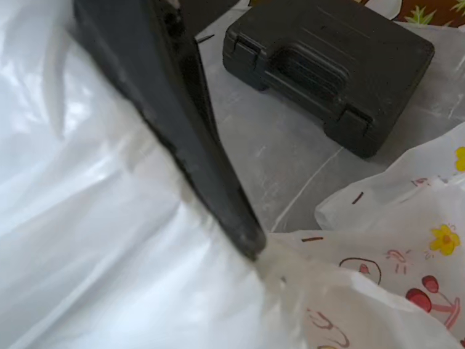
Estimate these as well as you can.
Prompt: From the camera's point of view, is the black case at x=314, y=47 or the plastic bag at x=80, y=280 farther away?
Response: the black case

